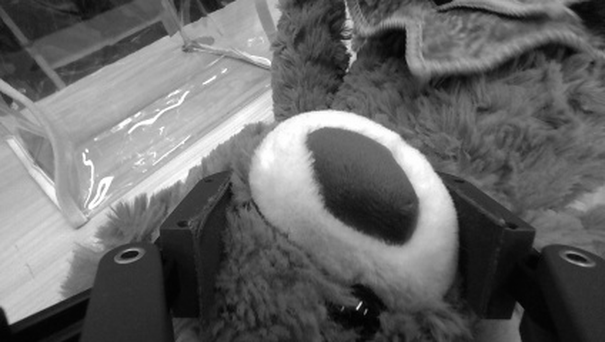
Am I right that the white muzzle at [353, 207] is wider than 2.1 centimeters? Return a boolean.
True
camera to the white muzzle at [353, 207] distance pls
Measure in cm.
Roughly 8.2 centimeters.
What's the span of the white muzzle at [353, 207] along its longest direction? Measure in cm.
Roughly 6.6 centimeters.
